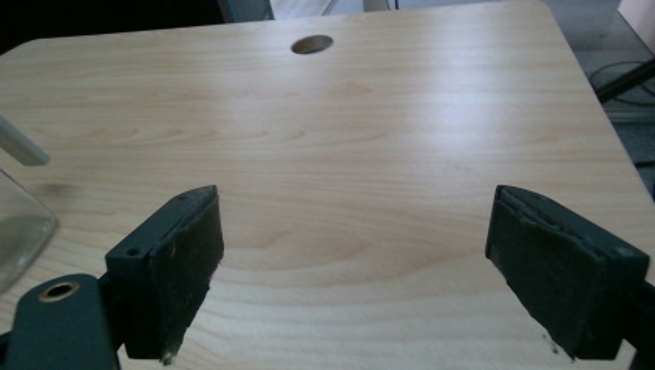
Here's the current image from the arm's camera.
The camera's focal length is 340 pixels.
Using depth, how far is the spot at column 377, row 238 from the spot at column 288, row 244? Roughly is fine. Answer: 53mm.
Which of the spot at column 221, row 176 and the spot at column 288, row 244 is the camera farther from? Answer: The spot at column 221, row 176.
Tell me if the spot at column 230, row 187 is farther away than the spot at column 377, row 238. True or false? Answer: True.
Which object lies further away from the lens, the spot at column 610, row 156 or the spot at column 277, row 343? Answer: The spot at column 610, row 156.
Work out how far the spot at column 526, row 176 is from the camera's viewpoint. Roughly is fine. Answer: 206mm.
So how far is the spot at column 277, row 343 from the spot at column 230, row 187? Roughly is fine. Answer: 118mm.
